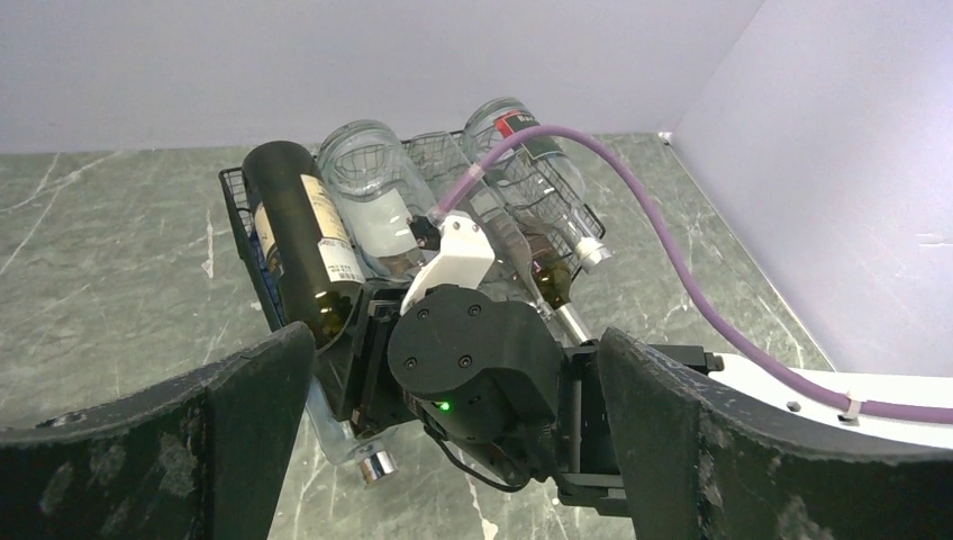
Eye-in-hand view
(1) What's the remaining forward stroke to the wine bottle near (306,242), in m?
Solution: 0.195 m
(2) how much further does the gripper need to advance to be level with the white label near (335,250)
Give it in m.
Solution: 0.194 m
(3) What lateral offset separates the white label near (335,250) from the gripper's fingertips, in m?
Solution: Left: 0.115 m
(4) The wine bottle near (306,242) on the left side of the tool?
Solution: Yes
